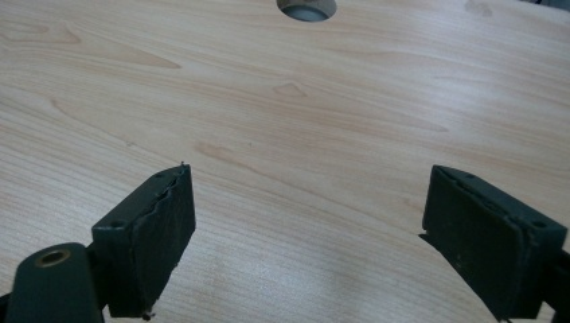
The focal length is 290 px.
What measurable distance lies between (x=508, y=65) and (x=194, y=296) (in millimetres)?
269

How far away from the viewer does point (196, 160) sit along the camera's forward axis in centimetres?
15.8

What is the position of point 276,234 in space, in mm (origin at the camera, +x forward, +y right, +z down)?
(141, -4, 36)

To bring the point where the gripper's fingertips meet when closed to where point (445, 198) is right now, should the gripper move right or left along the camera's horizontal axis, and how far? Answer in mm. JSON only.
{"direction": "right", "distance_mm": 38}

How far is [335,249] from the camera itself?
0.140 m

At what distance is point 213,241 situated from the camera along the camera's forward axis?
0.137 meters

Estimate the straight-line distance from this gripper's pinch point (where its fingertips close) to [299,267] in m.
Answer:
0.048

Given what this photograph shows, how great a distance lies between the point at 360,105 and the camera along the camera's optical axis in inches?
7.42

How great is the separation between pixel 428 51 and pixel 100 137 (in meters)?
0.232

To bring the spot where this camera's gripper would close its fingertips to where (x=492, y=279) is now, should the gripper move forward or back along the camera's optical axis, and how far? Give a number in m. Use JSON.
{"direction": "back", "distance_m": 0.044}

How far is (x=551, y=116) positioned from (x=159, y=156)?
0.258m

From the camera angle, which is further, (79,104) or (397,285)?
(79,104)

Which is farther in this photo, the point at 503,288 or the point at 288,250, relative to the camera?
the point at 288,250

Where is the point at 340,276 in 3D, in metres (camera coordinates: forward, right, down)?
(0.134, 0.026, 0.053)

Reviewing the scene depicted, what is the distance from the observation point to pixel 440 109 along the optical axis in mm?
193

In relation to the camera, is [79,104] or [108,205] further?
[79,104]

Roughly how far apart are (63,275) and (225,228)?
0.088m

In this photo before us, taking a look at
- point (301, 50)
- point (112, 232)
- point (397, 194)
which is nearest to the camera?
point (112, 232)

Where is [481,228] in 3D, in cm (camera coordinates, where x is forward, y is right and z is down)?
(7.1, 4.9, 1.6)

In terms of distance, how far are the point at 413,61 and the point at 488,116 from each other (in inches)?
2.52

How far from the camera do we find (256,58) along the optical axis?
7.94 inches

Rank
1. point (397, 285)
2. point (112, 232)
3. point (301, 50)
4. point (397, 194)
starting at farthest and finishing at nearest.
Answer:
1. point (301, 50)
2. point (397, 194)
3. point (397, 285)
4. point (112, 232)

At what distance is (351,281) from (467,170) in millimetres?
99

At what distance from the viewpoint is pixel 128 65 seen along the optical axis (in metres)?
0.188

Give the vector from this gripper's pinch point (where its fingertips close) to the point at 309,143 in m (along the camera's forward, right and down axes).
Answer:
(0.058, 0.006, -0.017)

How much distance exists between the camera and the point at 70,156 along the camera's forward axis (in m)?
0.152

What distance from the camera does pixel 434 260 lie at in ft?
0.466
